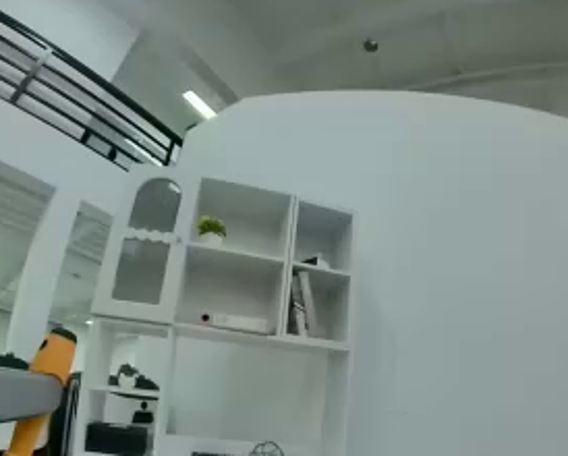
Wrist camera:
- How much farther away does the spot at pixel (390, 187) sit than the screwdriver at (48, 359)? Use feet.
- 4.9 feet.
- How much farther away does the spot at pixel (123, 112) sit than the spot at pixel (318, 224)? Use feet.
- 4.2 feet.
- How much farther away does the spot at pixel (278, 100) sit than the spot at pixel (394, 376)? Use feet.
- 4.7 feet.
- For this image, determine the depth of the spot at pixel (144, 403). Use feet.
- 4.8 feet.
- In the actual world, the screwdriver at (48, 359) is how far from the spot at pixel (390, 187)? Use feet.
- 5.5 feet.
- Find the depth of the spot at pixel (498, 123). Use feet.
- 5.1 feet.
